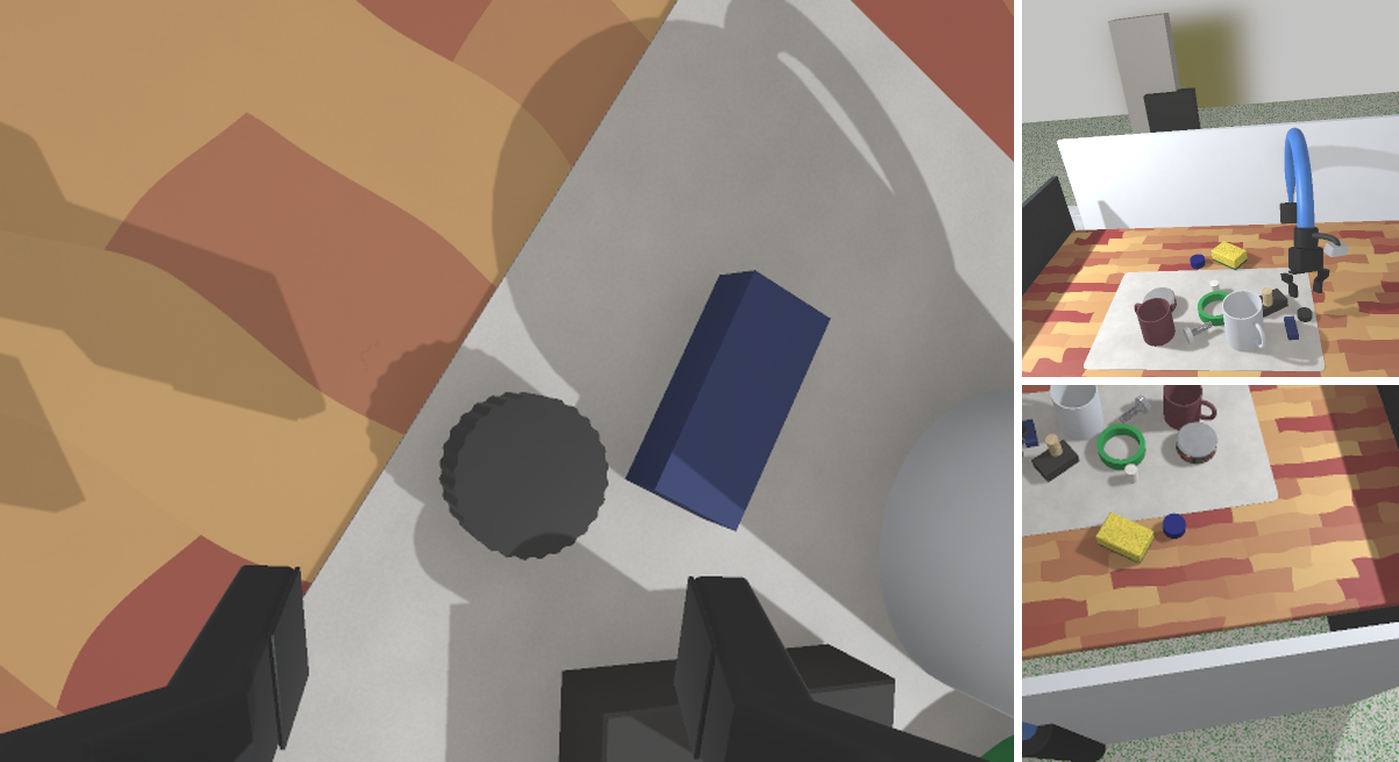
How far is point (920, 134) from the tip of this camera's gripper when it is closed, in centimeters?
18.1

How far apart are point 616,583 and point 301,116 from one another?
131 mm

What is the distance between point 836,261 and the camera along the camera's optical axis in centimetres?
21.6

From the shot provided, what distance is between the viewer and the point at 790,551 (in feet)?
0.709

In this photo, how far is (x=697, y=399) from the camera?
188 millimetres

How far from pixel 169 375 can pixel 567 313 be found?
0.090 m

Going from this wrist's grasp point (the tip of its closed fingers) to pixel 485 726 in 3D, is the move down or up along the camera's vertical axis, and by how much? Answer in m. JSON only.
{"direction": "down", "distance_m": 0.039}

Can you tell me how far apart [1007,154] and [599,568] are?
169mm

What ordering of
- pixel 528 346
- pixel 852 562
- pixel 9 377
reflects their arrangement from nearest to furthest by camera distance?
pixel 9 377 < pixel 528 346 < pixel 852 562

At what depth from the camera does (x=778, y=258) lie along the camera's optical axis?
8.29 inches

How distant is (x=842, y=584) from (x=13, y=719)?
0.201 metres

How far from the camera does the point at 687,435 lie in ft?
0.615

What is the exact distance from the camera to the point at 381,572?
0.182m

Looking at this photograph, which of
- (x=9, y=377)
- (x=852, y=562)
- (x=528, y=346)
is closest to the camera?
(x=9, y=377)

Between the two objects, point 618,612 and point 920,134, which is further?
point 920,134

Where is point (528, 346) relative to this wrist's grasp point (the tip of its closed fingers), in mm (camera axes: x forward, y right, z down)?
(49, 7, -51)

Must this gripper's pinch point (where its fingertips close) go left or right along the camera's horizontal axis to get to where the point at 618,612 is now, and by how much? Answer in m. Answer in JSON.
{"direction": "right", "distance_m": 0.030}

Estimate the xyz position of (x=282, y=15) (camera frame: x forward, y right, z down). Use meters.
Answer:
(0.171, -0.048, -0.077)

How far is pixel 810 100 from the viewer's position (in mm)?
211

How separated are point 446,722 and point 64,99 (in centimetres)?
15.6

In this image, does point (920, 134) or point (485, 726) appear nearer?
point (485, 726)

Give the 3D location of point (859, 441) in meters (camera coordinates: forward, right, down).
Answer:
(0.221, 0.097, 0.016)

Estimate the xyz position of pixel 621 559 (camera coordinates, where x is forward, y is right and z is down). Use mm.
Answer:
(201, 29, 44)

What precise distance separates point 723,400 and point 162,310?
0.126 metres

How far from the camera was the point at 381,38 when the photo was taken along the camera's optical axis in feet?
0.583

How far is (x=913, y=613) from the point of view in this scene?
21.7cm
